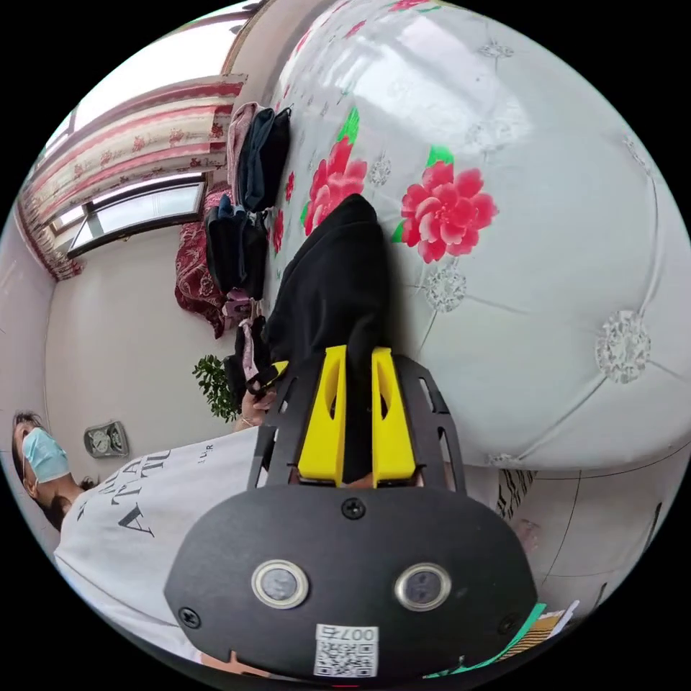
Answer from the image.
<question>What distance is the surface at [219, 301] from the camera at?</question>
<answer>133.9 centimetres</answer>
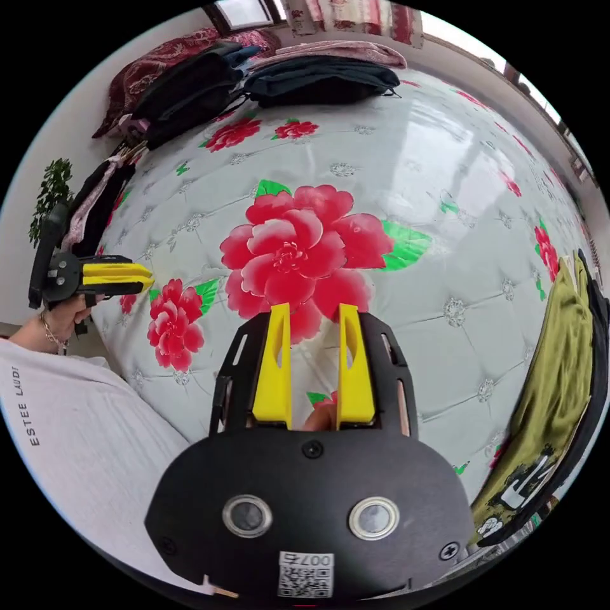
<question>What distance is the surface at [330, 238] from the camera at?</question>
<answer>19.7 centimetres</answer>
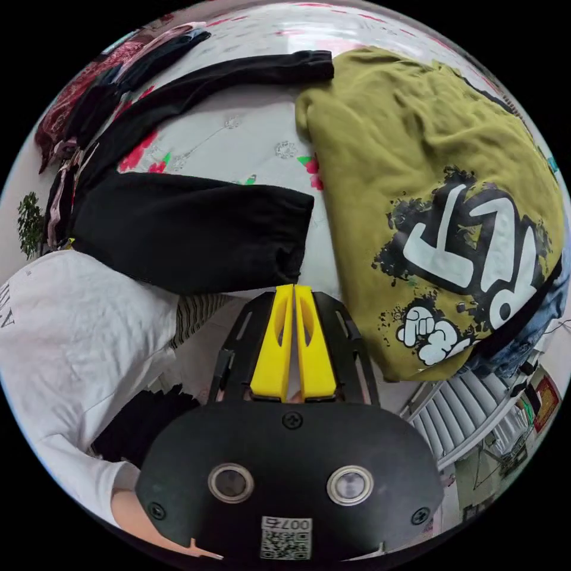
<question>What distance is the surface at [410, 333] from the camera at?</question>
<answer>16.4 centimetres</answer>
